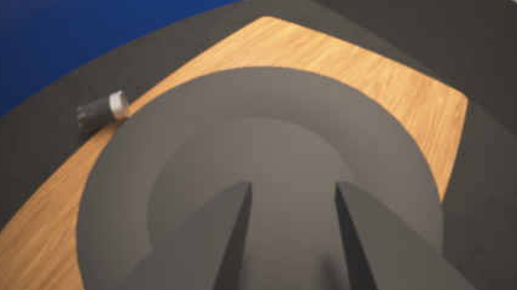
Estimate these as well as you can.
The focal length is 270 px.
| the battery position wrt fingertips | 17 cm left, 2 cm up, 8 cm forward |
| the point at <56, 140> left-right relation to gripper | left |
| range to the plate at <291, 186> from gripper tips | 5 cm |
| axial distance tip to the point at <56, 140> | 7 cm |
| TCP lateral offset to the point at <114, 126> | 17 cm left |
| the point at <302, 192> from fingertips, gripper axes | 1 cm right, 2 cm down, 4 cm forward |
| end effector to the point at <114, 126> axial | 9 cm |
